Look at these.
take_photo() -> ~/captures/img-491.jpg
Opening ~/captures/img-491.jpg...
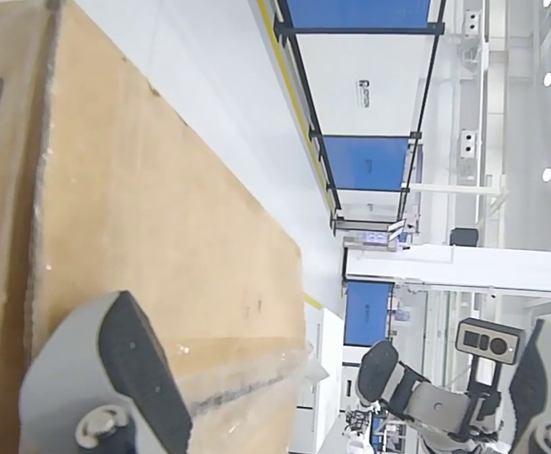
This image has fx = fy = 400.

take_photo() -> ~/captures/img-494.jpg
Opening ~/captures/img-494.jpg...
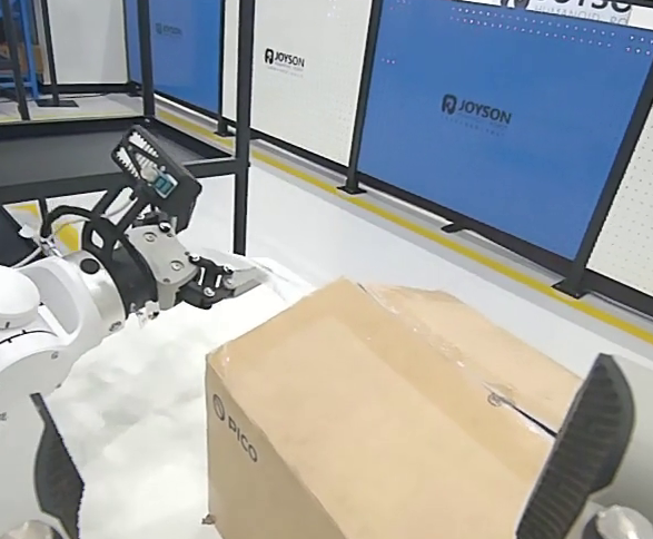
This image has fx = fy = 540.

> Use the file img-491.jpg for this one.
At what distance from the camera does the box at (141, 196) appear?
approx. 0.13 m
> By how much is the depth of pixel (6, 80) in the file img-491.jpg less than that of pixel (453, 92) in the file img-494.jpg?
2.68 m
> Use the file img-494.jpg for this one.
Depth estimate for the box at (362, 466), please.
approx. 0.27 m
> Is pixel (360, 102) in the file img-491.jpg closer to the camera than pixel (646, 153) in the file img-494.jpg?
no
